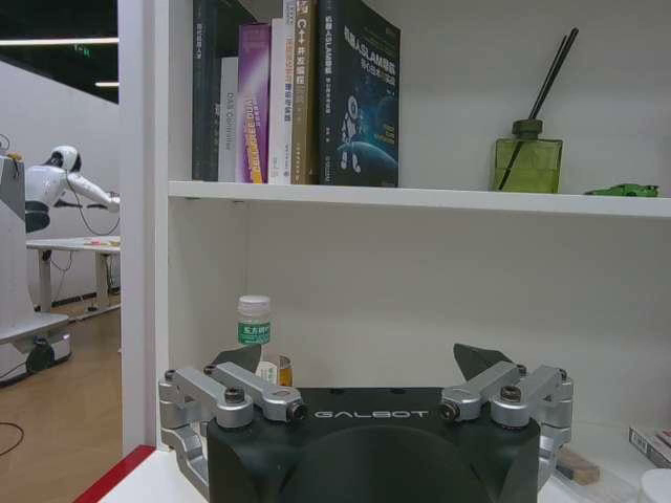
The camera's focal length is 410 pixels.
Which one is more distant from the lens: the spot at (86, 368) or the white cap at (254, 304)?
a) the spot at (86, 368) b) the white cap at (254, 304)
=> a
